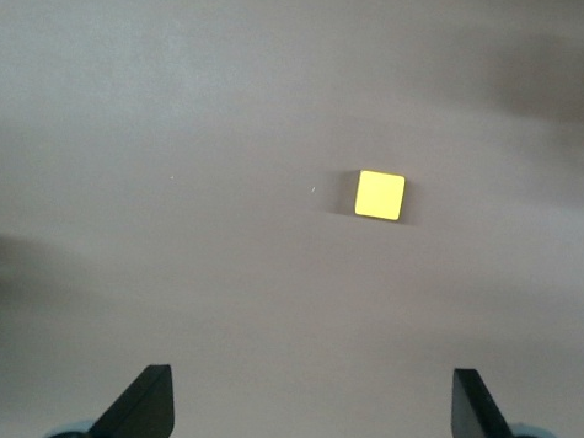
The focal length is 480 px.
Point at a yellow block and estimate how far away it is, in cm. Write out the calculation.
Position in the image: (379, 192)
Opposite edges: (357, 191), (402, 198)
Apparent size = √((402 − 357)² + (198 − 191)²) = 46 px
True size ≈ 5.1 cm
Distance from the camera = focal length × true size / apparent size = 480 × 5.1 / 46 = 53.2 cm
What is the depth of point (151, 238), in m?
0.593
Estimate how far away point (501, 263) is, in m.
0.596
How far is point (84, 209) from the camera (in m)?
0.589
